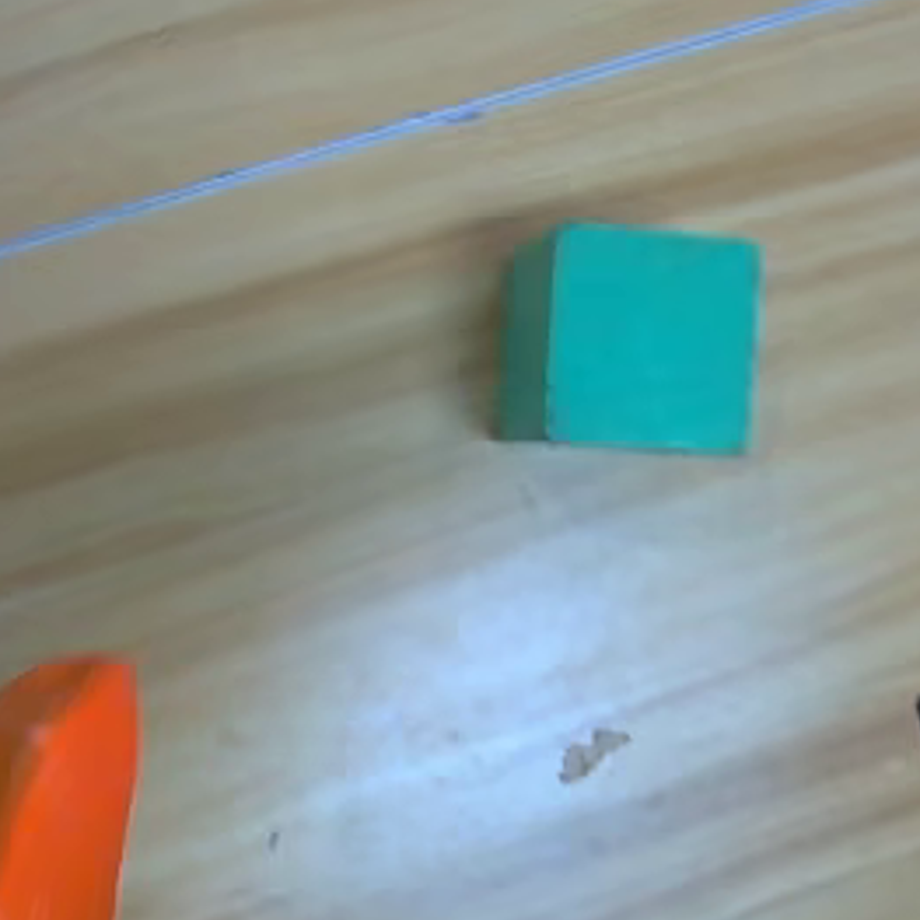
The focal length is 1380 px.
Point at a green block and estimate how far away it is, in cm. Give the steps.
Location: (634, 327)
Edges: (621, 447), (638, 227)
Apparent size = √((638 − 621)² + (447 − 227)²) = 221 px
True size ≈ 4.0 cm
Depth = focal length × true size ÷ apparent size = 1380 × 4.0 ÷ 221 = 25.0 cm
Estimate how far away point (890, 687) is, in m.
0.316
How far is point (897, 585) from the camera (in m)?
0.313
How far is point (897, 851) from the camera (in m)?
0.321
